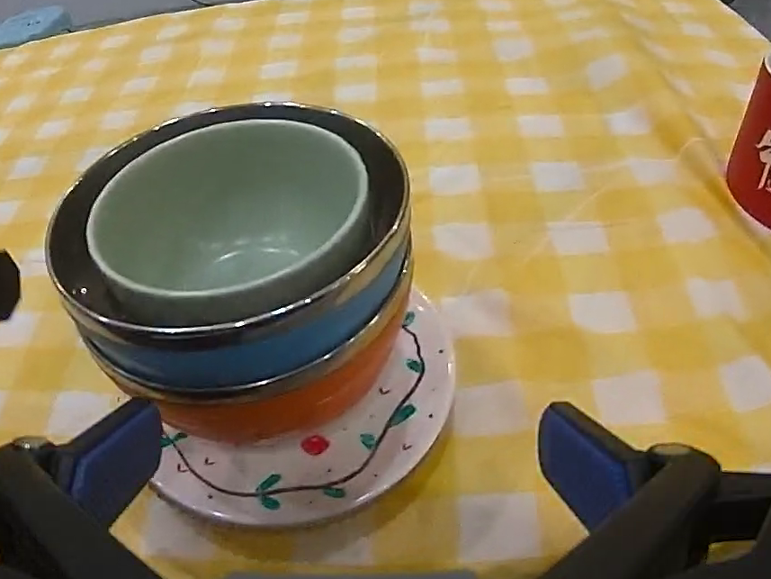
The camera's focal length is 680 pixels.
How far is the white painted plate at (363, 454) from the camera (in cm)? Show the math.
Actual size ≈ 13.1 cm
Edge pixels: (183, 512), (454, 364)
Size in pixels = √((454 − 183)² + (512 − 364)²) = 309 px
Distance from the camera = focal length × actual size / size in pixels = 680 × 13.1 / 309 = 28.8 cm
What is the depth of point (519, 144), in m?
0.445
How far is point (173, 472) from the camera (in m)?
0.266
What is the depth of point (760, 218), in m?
0.347
